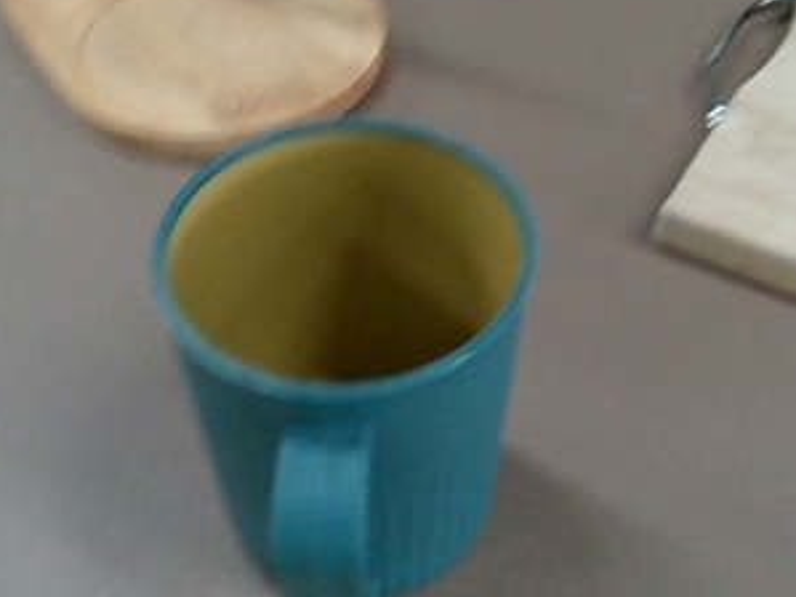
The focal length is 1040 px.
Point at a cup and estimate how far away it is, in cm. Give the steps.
Position in the image: (342, 267)
Edge pixels: (300, 126), (447, 566)
Size in the image = sqrt((447 - 300)**2 + (566 - 126)**2) = 464 px
True size ~ 11.6 cm
Depth = focal length * true size / size in the image = 1040 * 11.6 / 464 = 26.0 cm
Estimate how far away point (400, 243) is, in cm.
26.9
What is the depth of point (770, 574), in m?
0.269
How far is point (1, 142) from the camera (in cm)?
40.8
